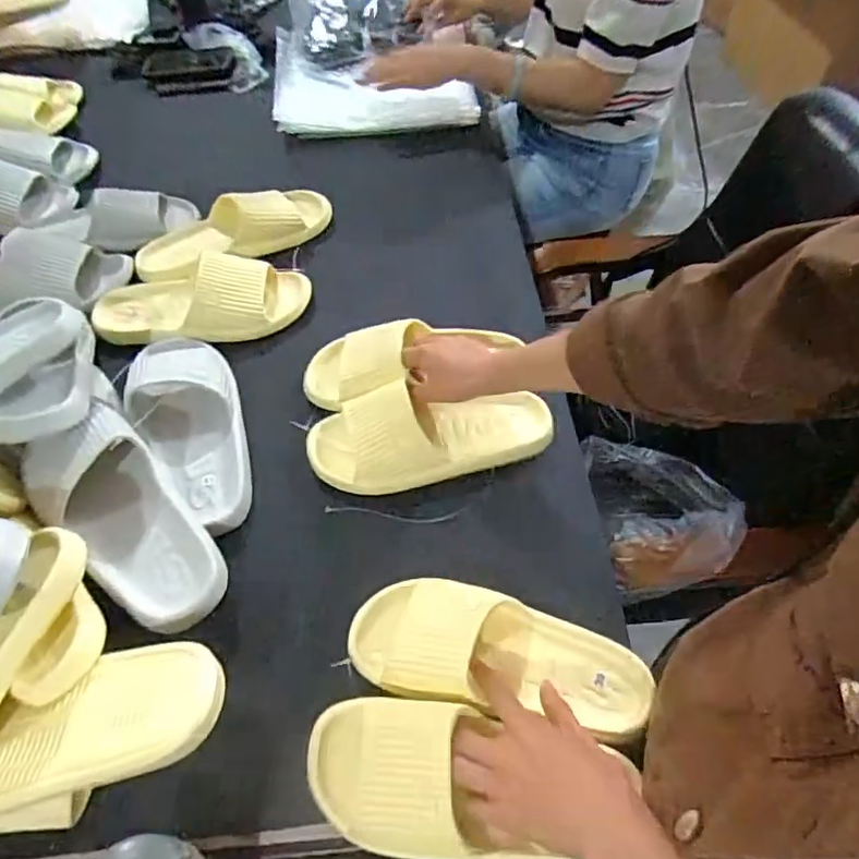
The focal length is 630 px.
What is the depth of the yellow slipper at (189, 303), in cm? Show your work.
Opposite edges: (95, 303), (311, 300)
Actual span across the line of sight ~ 26.3 cm
Apparent span = sqrt((311 - 95)**2 + (303 - 300)**2) = 216 px
Depth = focal length * actual span / apparent span = 630 * 26.3 / 216 = 76.7 cm
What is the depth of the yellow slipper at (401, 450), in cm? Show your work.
Opposite edges: (308, 461), (544, 402)
Actual span across the line of sight ~ 25.2 cm
Apparent span = sqrt((544 - 308)**2 + (461 - 402)**2) = 243 px
Depth = focal length * actual span / apparent span = 630 * 25.2 / 243 = 65.3 cm
